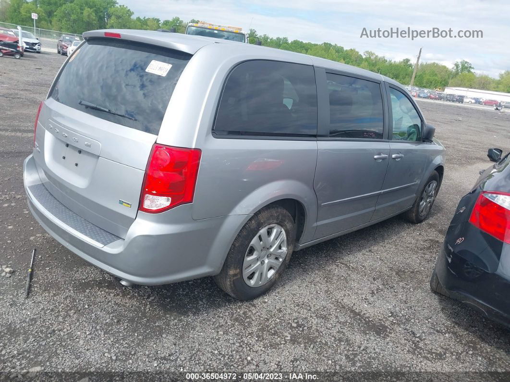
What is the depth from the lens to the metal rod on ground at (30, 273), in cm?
301.2
